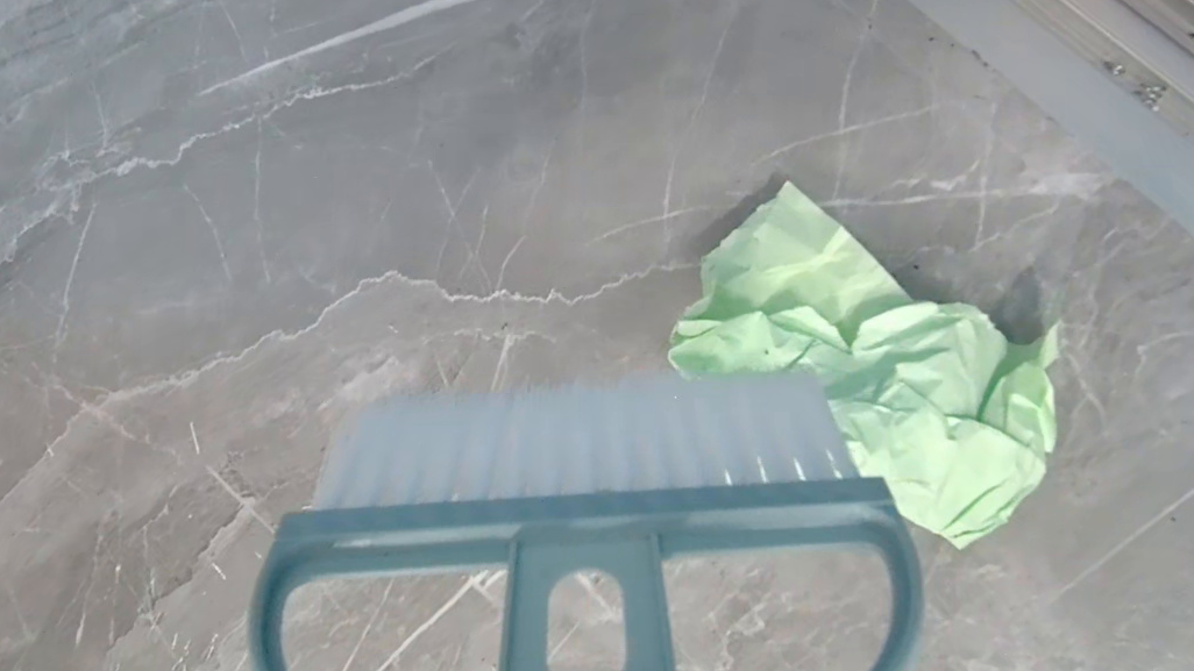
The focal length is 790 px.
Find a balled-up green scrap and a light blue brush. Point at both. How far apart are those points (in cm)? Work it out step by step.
Balled-up green scrap: pixel (939, 397), depth ≈ 19.7 cm
Light blue brush: pixel (675, 475), depth ≈ 12.0 cm
Gap in the image plane ≈ 7.5 cm
Depth gap = 19.7 - 12.0 = 7.7 cm
Total distance = √(gap in the image plane² + depth gap²) = √(7.5² + 7.7²) = 10.7 cm
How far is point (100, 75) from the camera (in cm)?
32.9
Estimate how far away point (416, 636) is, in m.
0.266
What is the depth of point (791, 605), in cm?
23.5
